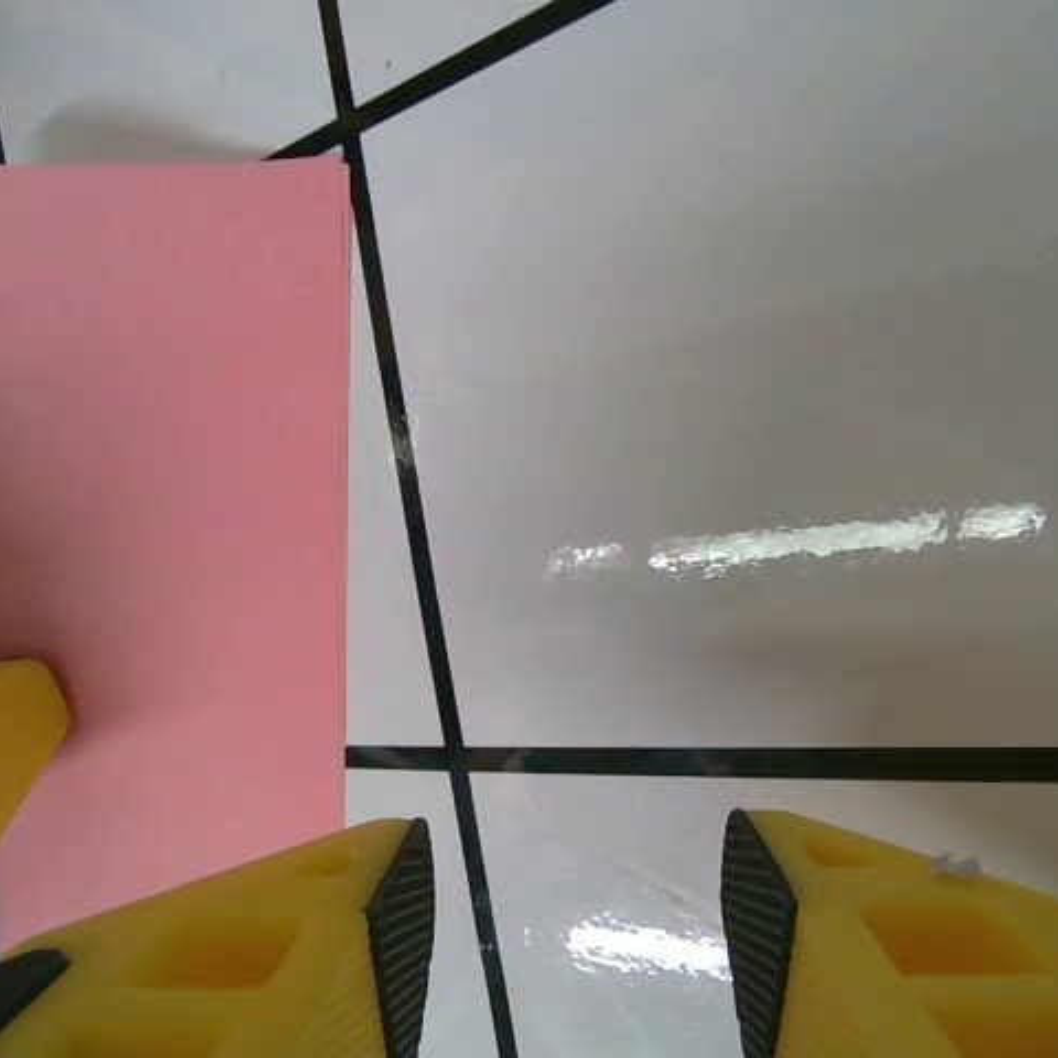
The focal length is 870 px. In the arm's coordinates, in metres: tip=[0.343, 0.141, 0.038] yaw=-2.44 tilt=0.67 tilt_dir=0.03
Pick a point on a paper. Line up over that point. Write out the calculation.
Paper: pixel (153, 508)
Spot straight below the gripper: (686, 782)
Gap right in the picture ≈ -0.106 m
Gap up in the picture ≈ 0.037 m
Picture right, in the arm's axes = (cos(yaw), sin(yaw)) = (cos(-2.44), sin(-2.44)) = (-0.764, -0.645)
Picture up, in the arm's axes = (-sin(yaw), cos(yaw)) = (0.645, -0.764)
Move = gap right · picture right + gap up · picture up = -0.106 · (-0.764, -0.645) + 0.037 · (0.645, -0.764) = (0.105, 0.040) m
New position = tip + move = (0.343, 0.141) + (0.105, 0.040) = (0.448, 0.181) m
Length of the move = √(0.105² + 0.040²) = 0.112 m
Lined up before the move (within 0.02 m)? 0.112 ≥ 0.02, so no
